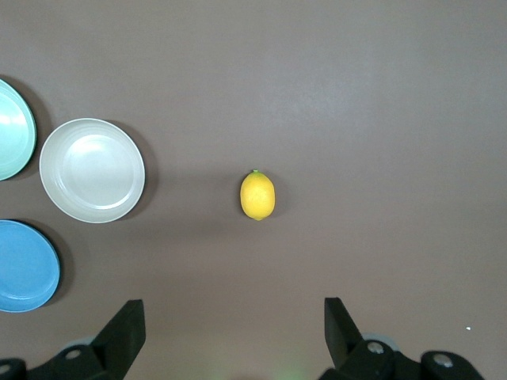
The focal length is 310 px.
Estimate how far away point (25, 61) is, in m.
0.558
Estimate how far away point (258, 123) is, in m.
0.573
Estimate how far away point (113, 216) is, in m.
0.594
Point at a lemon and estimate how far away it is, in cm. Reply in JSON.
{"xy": [257, 189], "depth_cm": 53.9}
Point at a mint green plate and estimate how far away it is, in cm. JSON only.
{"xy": [18, 134], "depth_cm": 57.3}
